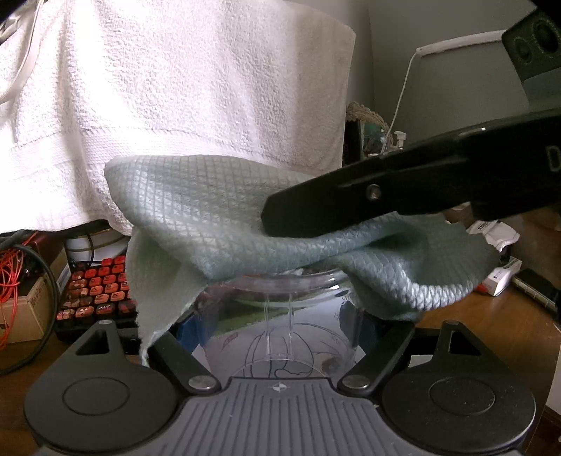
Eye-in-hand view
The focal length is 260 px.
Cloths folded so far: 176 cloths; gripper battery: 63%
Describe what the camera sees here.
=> A black gripper reaches over a brown wooden surface, with a pale grey-green cloth bunched up close to the camera. A large white towel hangs behind it, and there are red wires and a dark keypad with red keys on the left. A few small items sit on the surface at the right, in front of a grey background.
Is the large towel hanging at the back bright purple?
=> No, it's white.
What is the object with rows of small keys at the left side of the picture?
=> It looks like a black keyboard or keypad with red keys.
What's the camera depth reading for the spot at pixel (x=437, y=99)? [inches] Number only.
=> 14.8
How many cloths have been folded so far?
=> 176 cloths
